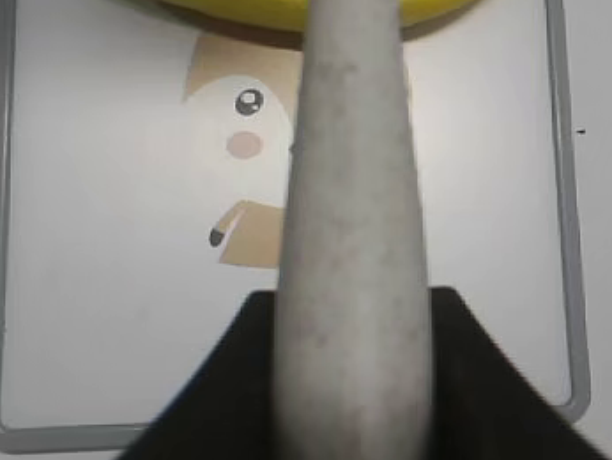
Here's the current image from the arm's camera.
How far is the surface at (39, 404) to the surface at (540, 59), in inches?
9.1

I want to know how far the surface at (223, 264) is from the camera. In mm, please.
331

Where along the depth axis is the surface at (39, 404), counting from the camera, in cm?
32.4

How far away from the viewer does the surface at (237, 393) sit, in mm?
95

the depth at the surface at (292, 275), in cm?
10.2

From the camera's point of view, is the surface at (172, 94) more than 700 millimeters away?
no

